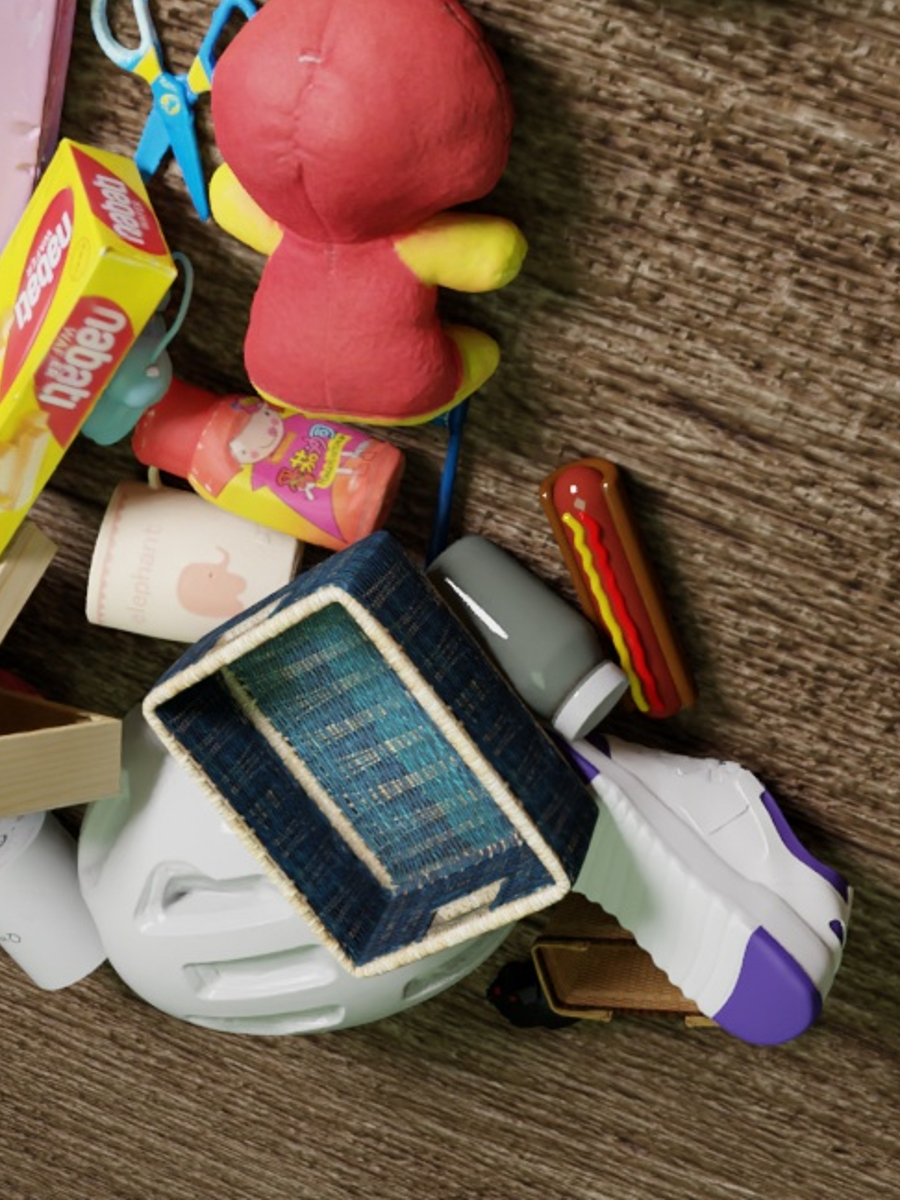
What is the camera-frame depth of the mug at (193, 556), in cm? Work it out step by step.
Opposite edges: (113, 492), (292, 578)
Real span across the line of sight ≈ 10.7 cm
Span in the image = √((292 − 113)² + (578 − 492)²) = 199 px
Focal length ≈ 1700 px
Depth = focal length × real span ÷ span in the image = 1700 × 10.7 ÷ 199 = 91.4 cm
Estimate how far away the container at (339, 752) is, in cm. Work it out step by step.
Opposite edges: (256, 603), (508, 924)
Real span across the line of sight ≈ 20.2 cm
Span in the image = √((508 − 256)² + (924 − 603)²) = 408 px
Depth = focal length × real span ÷ span in the image = 1700 × 20.2 ÷ 408 = 84.2 cm
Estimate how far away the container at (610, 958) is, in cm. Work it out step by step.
Opposite edges: (570, 895), (696, 1026)
Real span across the line of sight ≈ 10.5 cm
Span in the image = √((696 − 570)² + (1026 − 895)²) = 182 px
Depth = focal length × real span ÷ span in the image = 1700 × 10.5 ÷ 182 = 98.1 cm
